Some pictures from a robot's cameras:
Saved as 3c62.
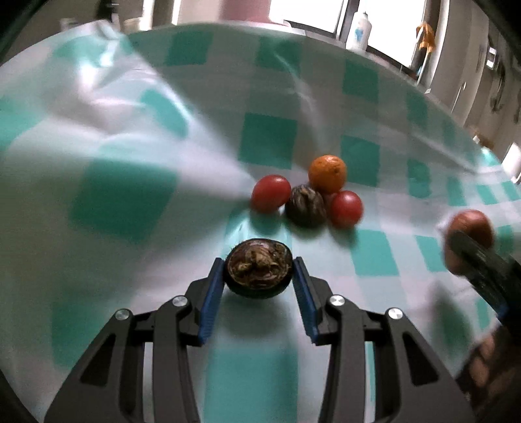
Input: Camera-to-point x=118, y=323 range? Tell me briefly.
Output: 55mm or so.
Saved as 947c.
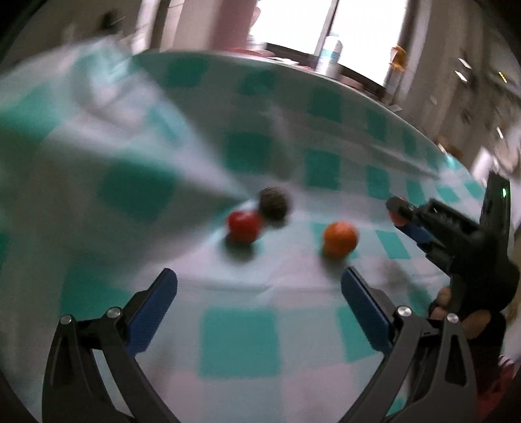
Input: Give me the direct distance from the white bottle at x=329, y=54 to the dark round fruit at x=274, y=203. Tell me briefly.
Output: They're about 937mm apart.
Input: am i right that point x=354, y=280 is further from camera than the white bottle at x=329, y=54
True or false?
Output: False
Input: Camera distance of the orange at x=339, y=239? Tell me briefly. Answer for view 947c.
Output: About 190mm from the camera.
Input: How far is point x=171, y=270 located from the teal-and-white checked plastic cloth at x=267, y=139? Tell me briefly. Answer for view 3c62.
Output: It comes to 157mm.
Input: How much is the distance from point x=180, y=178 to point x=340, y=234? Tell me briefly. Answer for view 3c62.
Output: Looks like 149mm.
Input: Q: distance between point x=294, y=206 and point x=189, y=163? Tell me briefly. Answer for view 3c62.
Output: Roughly 97mm in a straight line.
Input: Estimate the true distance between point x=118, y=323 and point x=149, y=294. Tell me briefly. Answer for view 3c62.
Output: 63mm
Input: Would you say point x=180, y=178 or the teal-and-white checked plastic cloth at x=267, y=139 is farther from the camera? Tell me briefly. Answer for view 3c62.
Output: Probably the teal-and-white checked plastic cloth at x=267, y=139.
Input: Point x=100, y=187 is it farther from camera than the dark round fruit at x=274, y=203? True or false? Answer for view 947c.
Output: False
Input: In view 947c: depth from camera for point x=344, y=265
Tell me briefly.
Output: 196mm or so.
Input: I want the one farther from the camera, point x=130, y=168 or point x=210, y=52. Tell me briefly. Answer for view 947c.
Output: That would be point x=210, y=52.
